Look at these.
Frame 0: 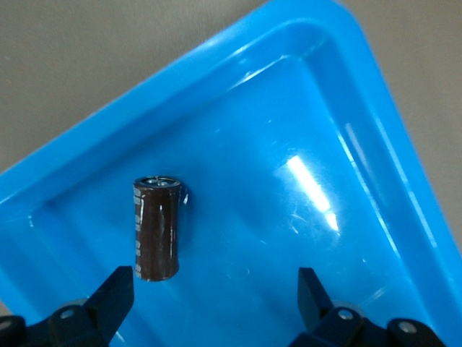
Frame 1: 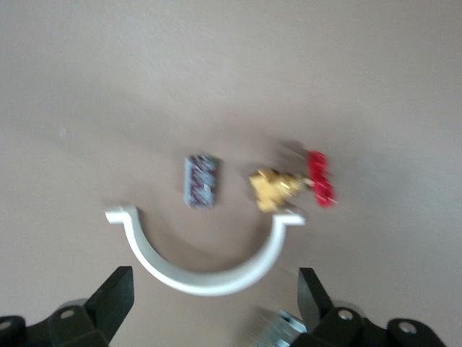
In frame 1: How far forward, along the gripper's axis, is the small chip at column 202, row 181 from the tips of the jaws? About 10.6 cm
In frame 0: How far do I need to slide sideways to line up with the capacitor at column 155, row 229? 3.6 cm to the left
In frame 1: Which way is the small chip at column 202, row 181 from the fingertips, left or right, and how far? 1.9 cm to the left
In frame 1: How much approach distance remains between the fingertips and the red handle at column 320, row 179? About 8.2 cm
